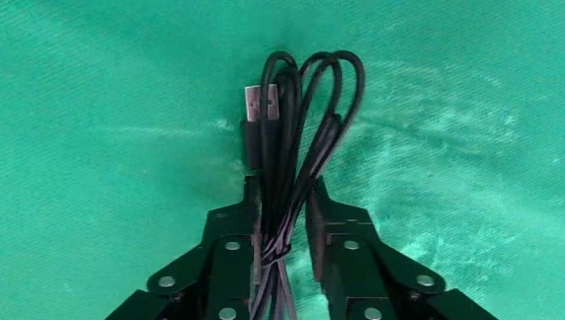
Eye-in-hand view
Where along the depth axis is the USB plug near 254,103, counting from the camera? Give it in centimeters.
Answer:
about 15.9 cm
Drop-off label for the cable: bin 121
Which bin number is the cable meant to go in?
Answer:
Bin 121
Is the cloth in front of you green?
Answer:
Yes, it's green.
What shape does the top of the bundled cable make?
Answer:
Rounded loops
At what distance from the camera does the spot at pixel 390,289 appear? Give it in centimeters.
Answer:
about 10.3 cm
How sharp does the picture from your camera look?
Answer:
The picture is a little soft, without much fine detail.
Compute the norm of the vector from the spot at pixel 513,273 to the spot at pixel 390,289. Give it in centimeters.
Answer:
about 12.6 cm
